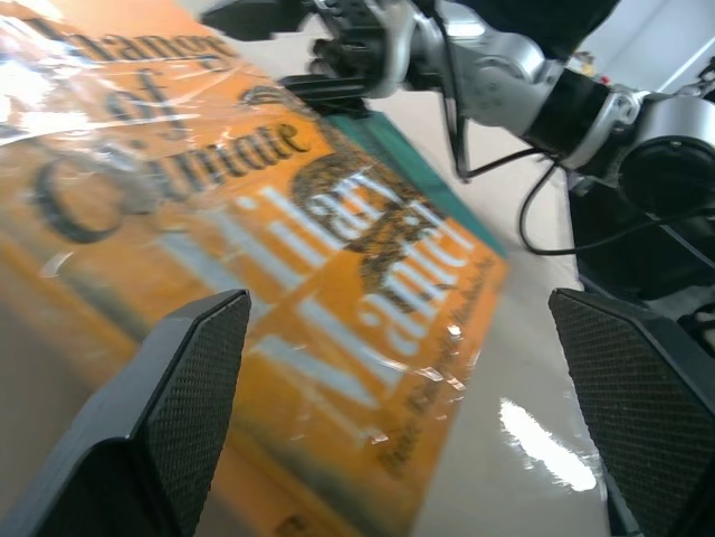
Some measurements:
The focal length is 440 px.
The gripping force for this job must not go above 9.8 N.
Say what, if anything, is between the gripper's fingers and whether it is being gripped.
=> The fingers are open and not visibly gripping anything, with an orange book in view beyond them.
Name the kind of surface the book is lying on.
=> A pale, glossy tabletop
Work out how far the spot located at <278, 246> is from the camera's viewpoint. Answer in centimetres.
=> Approximately 16.3cm.
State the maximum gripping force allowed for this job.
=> The maximum gripping force allowed is 9.8 N.
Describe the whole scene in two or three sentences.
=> An orange book with a shiny plastic-looking covering lies on a pale, glossy surface, with something green partly visible beside it. Another robot arm with dark and silvery parts and loose black cables reaches in from the upper right. Two dark, textured gripper fingers frame the bottom of the view.
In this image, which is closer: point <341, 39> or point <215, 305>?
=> Point <215, 305>.
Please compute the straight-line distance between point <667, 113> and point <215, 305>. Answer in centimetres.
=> Approximately 32.1cm.
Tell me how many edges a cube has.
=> Twelve edges
